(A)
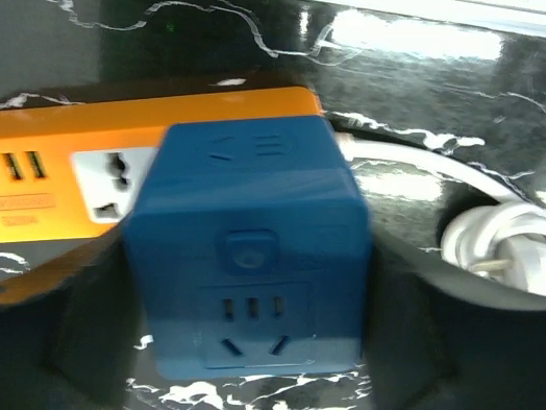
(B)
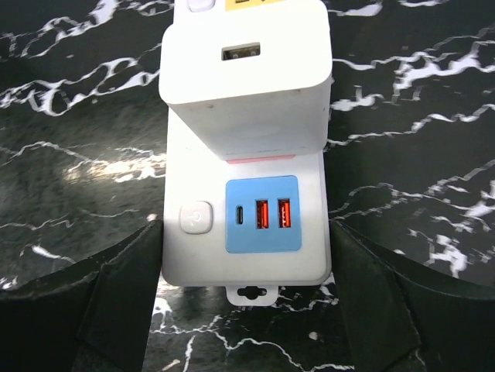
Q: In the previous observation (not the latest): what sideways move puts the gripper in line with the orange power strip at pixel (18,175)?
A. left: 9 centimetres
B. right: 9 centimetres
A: A. left: 9 centimetres
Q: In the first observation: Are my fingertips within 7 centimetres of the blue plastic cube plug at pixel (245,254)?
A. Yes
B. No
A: A. Yes
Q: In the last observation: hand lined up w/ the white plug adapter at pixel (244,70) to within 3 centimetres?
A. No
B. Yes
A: A. No
